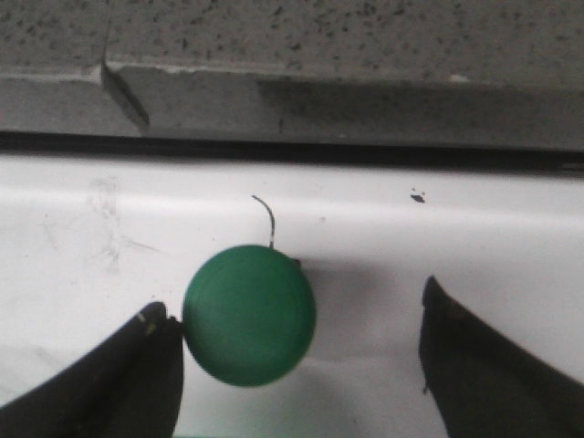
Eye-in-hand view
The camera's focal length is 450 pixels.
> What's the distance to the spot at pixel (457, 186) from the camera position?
It's 213 millimetres away.
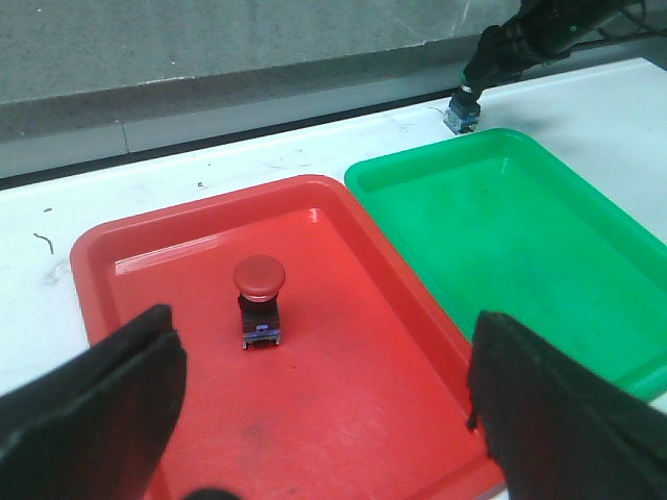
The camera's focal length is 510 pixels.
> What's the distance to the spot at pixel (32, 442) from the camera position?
It's 63 millimetres away.
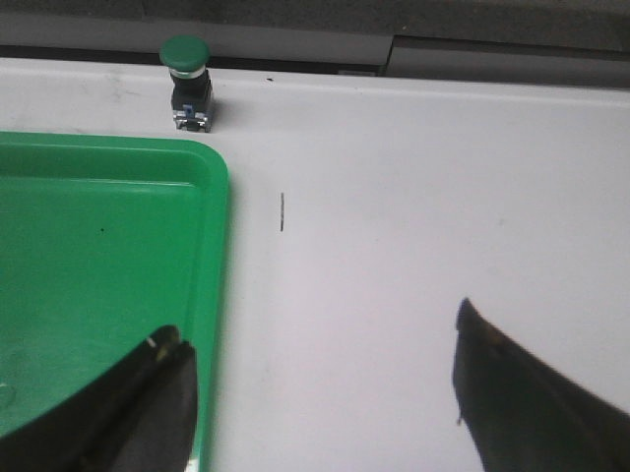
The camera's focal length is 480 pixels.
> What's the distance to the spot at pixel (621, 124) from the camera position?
It's 492 millimetres away.
